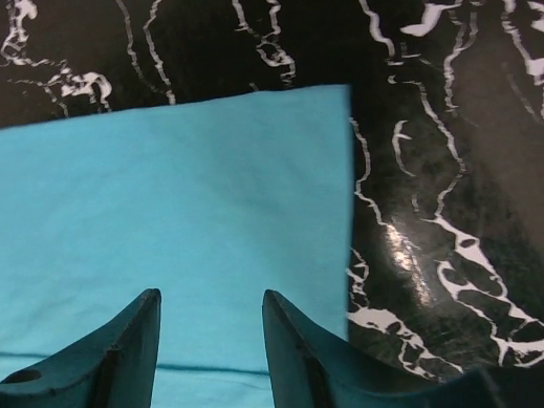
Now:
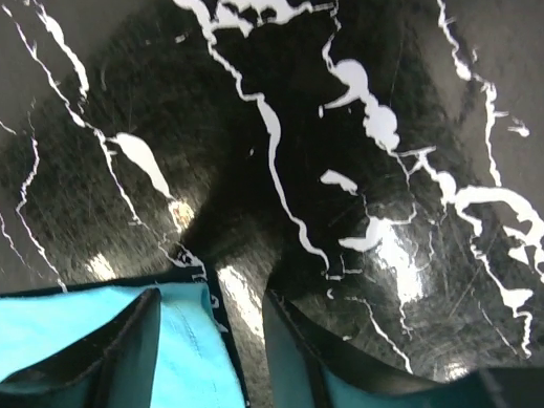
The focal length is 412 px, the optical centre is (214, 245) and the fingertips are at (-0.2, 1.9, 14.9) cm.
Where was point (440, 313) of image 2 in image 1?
[478, 88]
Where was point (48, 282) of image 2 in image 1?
[159, 95]
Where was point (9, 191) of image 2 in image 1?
[141, 10]
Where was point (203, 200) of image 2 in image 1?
[298, 2]
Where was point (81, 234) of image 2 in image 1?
[194, 45]
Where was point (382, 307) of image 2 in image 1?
[432, 88]
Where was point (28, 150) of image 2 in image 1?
out of view
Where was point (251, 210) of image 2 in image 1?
[335, 6]
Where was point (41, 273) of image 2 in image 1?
[154, 87]
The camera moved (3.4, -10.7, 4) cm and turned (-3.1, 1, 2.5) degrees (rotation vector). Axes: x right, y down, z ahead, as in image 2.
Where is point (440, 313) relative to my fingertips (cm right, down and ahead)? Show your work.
Match in image 1: (478, 88)
Lens distortion: small
Corrected for the turn = (478, 88) rotated by (3.1, -1, -2.5) degrees = (466, 52)
Disparity in y = 52 - 313 = -261 px
Pixels from centre = 52 - 245 = -193 px
Depth = (focal length * move down - pixels from centre * move ahead) / disparity = (412 * (-10.7) - (-193) * 4) / (-261) = (-4408.4 - (-772)) / (-261) = -3636.4 / (-261) = 13.9 cm
Right of the camera = (x - centre x) * depth / focal length = (440 - 214) * 13.9 / 412 = 7.6 cm
Down from the camera = (y - centre y) * depth / focal length = (313 - 245) * 13.9 / 412 = 2.3 cm
From the fingertips = (right, down, depth) - fingertips = (7.6, 2.3, 13.9) - (-0.2, 1.9, 14.9) = (7.8, 0.4, -1.0) cm
Between the fingers? no
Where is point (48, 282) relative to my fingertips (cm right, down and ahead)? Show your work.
Match in image 1: (159, 95)
Lens distortion: small
Corrected for the turn = (159, 95) rotated by (3.1, -1, -2.5) degrees = (143, 72)
Disparity in y = 72 - 282 = -210 px
Pixels from centre = 72 - 245 = -173 px
Depth = (focal length * move down - pixels from centre * move ahead) / disparity = (412 * (-10.7) - (-173) * 4) / (-210) = (-4408.4 - (-692)) / (-210) = -3716.4 / (-210) = 17.7 cm
Right of the camera = (x - centre x) * depth / focal length = (48 - 214) * 17.7 / 412 = -7.1 cm
Down from the camera = (y - centre y) * depth / focal length = (282 - 245) * 17.7 / 412 = 1.6 cm
From the fingertips = (right, down, depth) - fingertips = (-7.1, 1.6, 17.7) - (-0.2, 1.9, 14.9) = (-6.9, -0.3, 2.8) cm
Between the fingers? no
